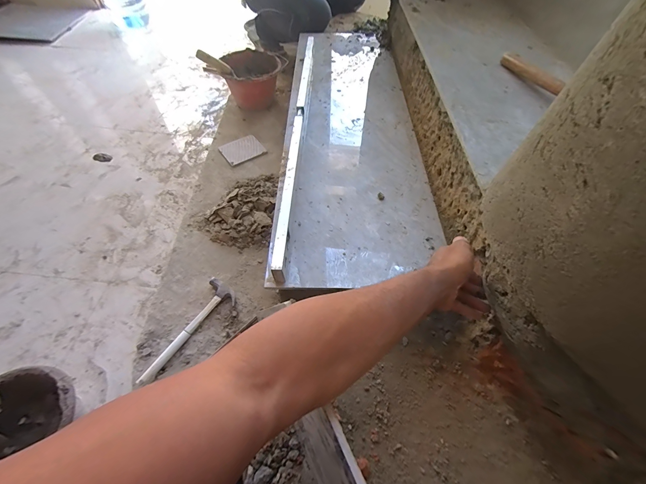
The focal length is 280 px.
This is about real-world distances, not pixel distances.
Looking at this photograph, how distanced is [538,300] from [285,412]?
298 millimetres

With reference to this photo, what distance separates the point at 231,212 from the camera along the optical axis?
85.5 cm

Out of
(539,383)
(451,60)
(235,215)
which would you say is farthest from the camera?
(235,215)

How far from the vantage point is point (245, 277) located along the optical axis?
2.572 feet

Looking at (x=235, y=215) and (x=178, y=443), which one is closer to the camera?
(x=178, y=443)

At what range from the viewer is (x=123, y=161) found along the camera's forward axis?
124.8 cm

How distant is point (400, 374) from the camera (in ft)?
1.648

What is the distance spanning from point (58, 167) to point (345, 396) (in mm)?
1482

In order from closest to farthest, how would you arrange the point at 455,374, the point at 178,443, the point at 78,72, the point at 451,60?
the point at 178,443 < the point at 455,374 < the point at 451,60 < the point at 78,72

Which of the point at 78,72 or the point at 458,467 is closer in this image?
the point at 458,467

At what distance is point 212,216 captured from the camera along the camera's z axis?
867 millimetres

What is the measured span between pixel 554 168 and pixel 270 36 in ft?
5.061

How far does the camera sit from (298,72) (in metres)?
0.941

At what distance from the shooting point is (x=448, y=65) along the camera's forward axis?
0.668 m

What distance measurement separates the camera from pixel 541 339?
1.169 ft

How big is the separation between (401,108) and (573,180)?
2.324 ft

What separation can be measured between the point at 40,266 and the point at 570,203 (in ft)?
4.515

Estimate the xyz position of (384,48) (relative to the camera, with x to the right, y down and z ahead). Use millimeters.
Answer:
(234, -743, 1086)

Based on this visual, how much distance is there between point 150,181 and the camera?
3.912 ft

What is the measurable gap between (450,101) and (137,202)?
1.140 m

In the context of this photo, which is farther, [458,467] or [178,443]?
[458,467]

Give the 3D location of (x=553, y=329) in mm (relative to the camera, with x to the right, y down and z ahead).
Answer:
(255, 97, 314)

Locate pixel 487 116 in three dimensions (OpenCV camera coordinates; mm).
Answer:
(326, -249, 560)
